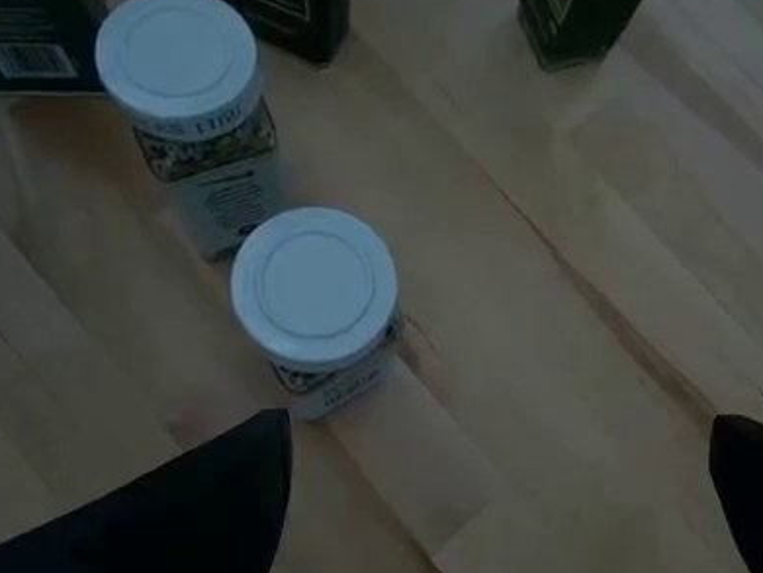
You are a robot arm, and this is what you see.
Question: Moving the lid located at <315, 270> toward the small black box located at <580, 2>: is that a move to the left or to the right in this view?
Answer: right

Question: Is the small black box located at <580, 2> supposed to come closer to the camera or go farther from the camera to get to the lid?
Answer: closer

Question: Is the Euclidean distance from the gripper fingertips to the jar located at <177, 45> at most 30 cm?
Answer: yep

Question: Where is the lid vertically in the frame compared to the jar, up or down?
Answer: down

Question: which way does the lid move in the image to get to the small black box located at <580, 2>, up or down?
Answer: up

